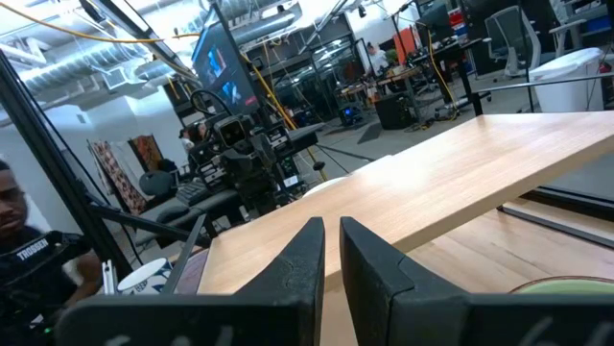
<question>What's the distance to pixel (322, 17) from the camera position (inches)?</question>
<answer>180 in.</answer>
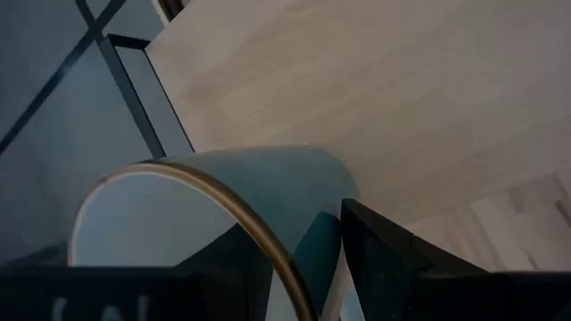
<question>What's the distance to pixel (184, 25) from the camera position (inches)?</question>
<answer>9 in.</answer>
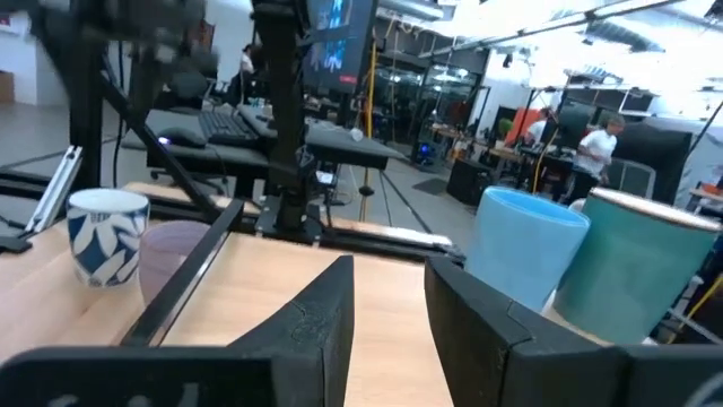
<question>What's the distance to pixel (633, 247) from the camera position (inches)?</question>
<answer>12 in.</answer>
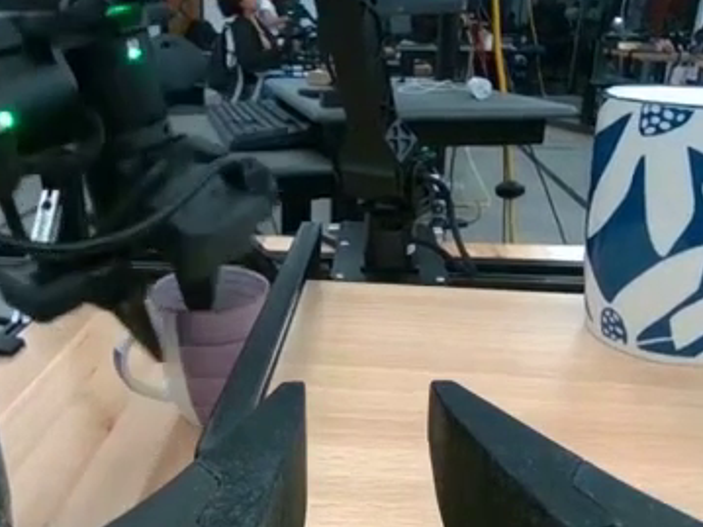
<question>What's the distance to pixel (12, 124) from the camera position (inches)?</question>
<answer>11 in.</answer>
